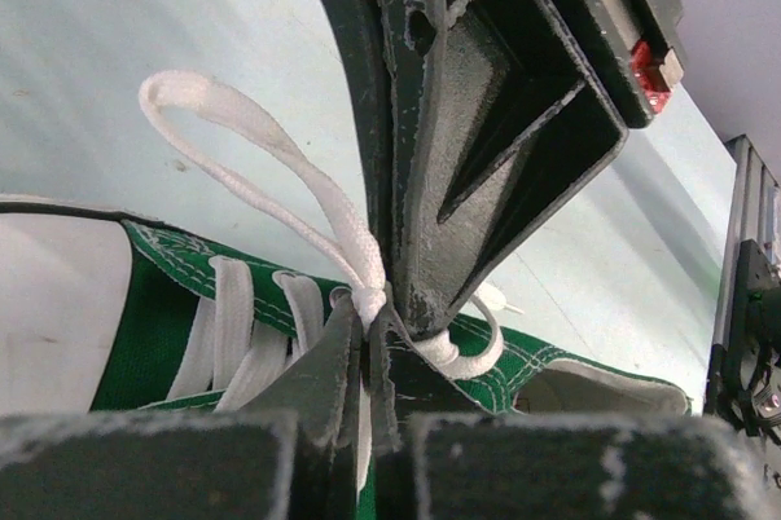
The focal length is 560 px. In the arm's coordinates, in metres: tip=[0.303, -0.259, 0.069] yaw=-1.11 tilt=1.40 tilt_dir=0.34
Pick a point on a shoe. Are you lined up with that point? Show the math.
Shoe: at (20, 304)
Going straight down, the gripper lands at: (263, 363)
Error right in the image ≈ -0.078 m
Error up in the image ≈ -0.008 m (measured parallel to the ground, though from here the point appears above the landing spot)
Image right, in the arm's axes = (cos(yaw), sin(yaw)) = (cos(-1.11), sin(-1.11)) = (0.445, -0.896)
Image up, in the arm's axes = (-sin(yaw), cos(yaw)) = (0.896, 0.445)
Move = error right · image right + error up · image up = -0.078 · (0.445, -0.896) + (-0.008) · (0.896, 0.445) = (-0.042, 0.066) m
Goal = tip + move = (0.303, -0.259) + (-0.042, 0.066) = (0.261, -0.193) m
Length of the move = √((-0.042)² + 0.066²) = 0.078 m
Lined up (within 0.02 m)? 0.078 ≥ 0.02, so no
